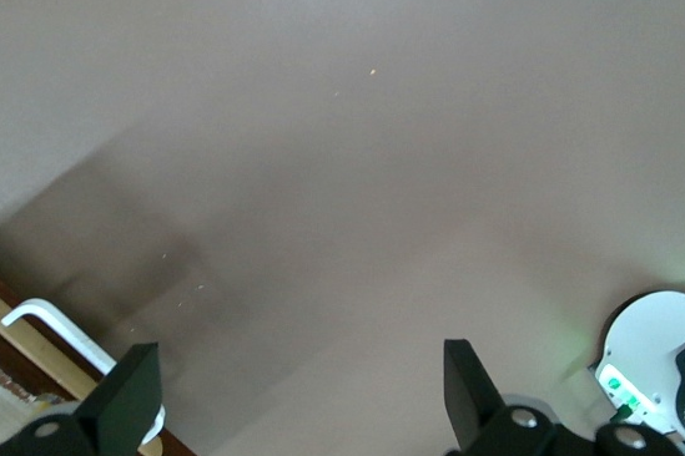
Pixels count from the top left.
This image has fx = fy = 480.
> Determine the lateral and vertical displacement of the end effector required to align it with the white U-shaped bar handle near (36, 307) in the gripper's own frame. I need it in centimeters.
It's 23 centimeters left and 7 centimeters down.
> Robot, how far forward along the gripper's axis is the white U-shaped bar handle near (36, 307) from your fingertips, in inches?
9 inches in the pointing direction.
